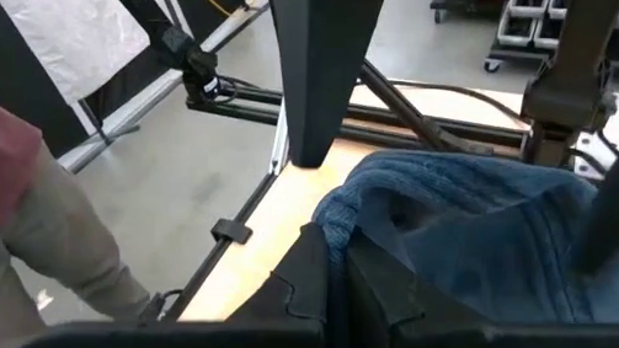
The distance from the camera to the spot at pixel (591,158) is 53.9 centimeters.
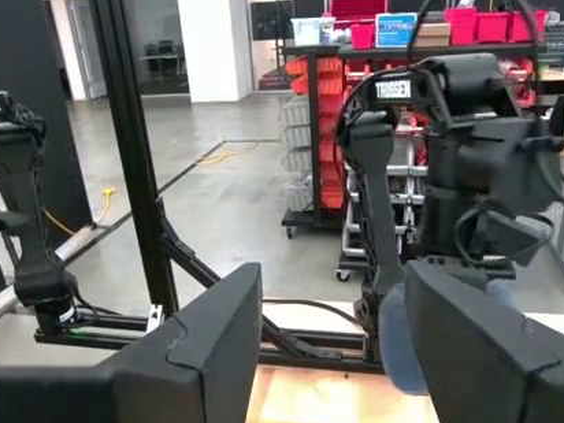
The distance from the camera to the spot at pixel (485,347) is 6.9 centimeters.
